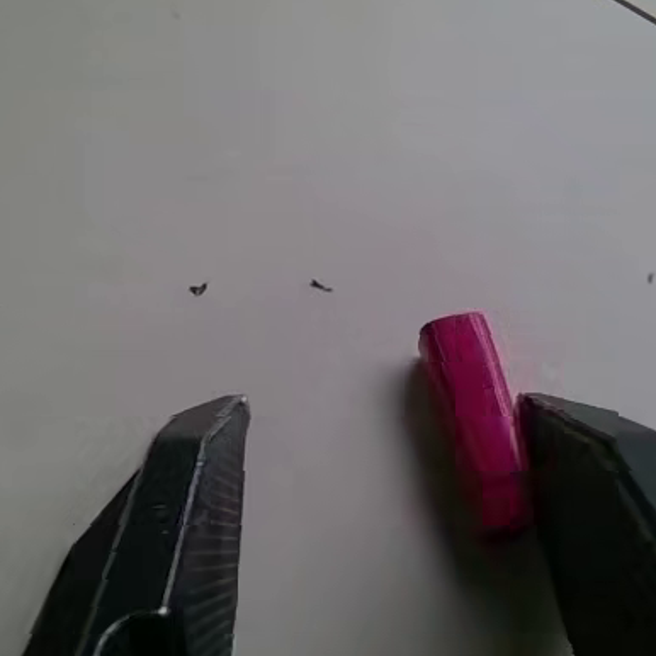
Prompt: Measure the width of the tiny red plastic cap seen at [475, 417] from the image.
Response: 0.010 m

